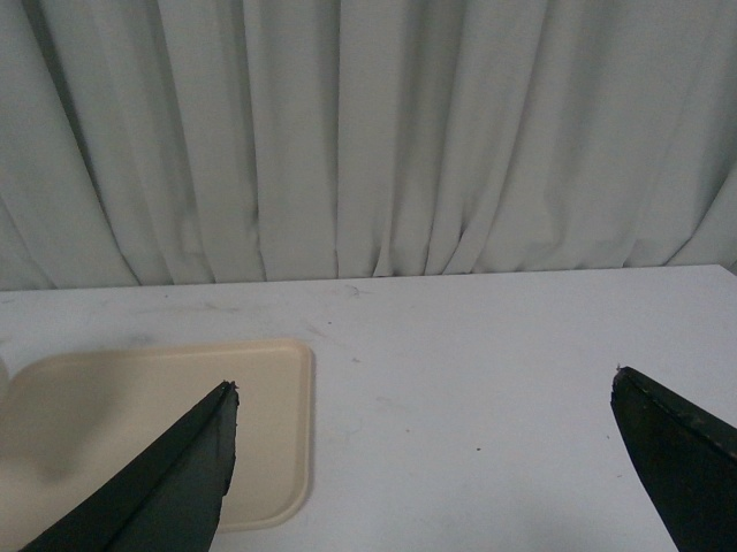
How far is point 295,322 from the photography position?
1.839 feet

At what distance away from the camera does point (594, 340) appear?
524mm

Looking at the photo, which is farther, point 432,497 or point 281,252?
point 281,252

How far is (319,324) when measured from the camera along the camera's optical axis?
55.5cm

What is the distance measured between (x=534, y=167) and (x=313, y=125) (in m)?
0.27

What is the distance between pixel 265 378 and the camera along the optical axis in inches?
18.70

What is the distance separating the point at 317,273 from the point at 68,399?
318mm

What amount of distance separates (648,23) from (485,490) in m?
0.48

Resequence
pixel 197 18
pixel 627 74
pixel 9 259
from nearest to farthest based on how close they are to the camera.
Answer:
pixel 197 18, pixel 627 74, pixel 9 259

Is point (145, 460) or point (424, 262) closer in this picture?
point (145, 460)

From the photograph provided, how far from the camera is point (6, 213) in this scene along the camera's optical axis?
54.5 cm

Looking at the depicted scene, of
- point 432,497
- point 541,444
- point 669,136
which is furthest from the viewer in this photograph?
point 669,136

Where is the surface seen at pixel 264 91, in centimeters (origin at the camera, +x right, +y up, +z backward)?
(-10.7, 19.4, -46.6)

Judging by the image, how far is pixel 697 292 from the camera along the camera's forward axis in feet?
1.98

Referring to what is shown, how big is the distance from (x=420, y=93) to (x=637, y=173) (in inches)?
11.35

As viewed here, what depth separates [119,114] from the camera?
0.49m

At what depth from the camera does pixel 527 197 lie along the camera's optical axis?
1.882ft

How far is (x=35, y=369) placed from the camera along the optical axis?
0.49m

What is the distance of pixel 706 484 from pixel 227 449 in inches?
3.28

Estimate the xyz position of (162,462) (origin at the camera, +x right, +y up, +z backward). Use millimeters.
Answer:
(-33, -29, -72)

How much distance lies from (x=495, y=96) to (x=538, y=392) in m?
0.31

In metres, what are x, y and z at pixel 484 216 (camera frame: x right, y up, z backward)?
(0.145, 0.082, -0.577)

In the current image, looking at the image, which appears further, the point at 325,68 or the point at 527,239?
the point at 527,239
